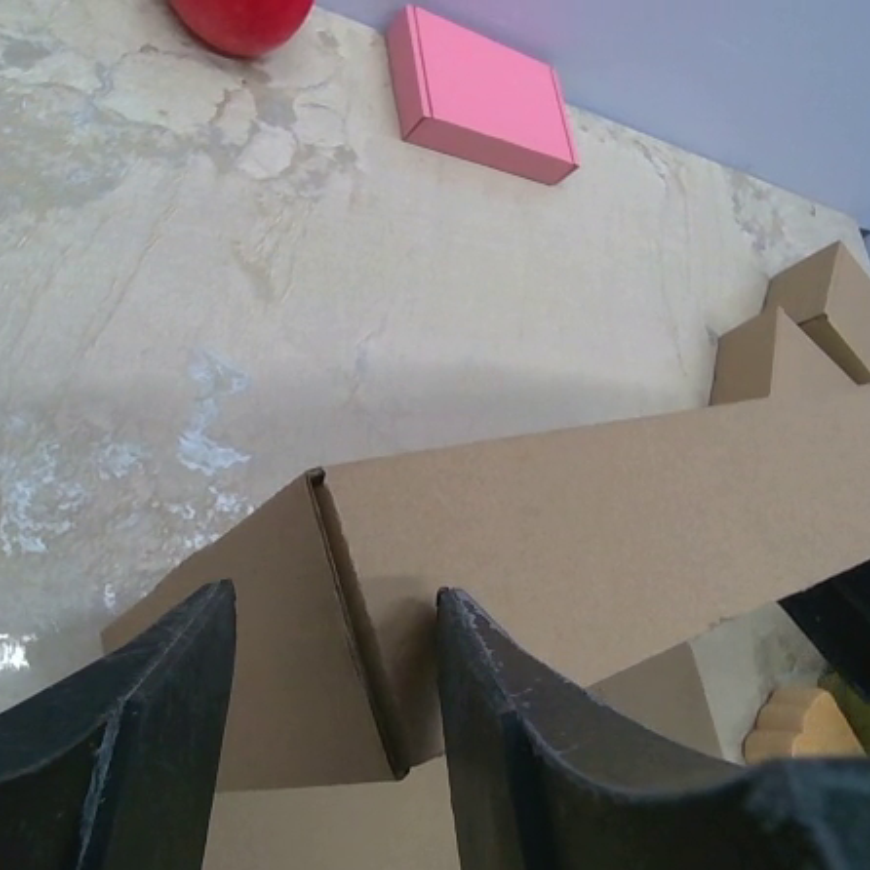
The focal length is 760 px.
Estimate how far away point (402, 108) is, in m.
0.457
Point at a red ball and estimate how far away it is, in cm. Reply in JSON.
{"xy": [256, 38], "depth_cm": 38.1}
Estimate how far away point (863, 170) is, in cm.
72.0
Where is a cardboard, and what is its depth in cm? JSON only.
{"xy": [824, 291], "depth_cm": 58.1}
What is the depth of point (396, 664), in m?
0.141
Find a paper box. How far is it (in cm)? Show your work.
Location: (476, 102)
Edge pixels: (390, 64), (573, 144)
Size in pixels = √((573 - 390)² + (144 - 64)²) = 200 px
Real size ≈ 13.4 cm
Depth = focal length × real size / size in pixels = 760 × 13.4 / 200 = 50.9 cm
